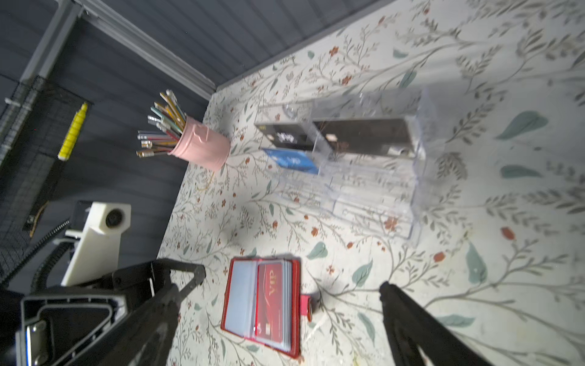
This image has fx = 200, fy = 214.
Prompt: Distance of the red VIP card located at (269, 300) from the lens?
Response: 28.2cm.

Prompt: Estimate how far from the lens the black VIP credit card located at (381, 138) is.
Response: 16.6cm.

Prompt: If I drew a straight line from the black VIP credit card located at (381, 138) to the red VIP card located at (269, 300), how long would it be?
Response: 24.1cm.

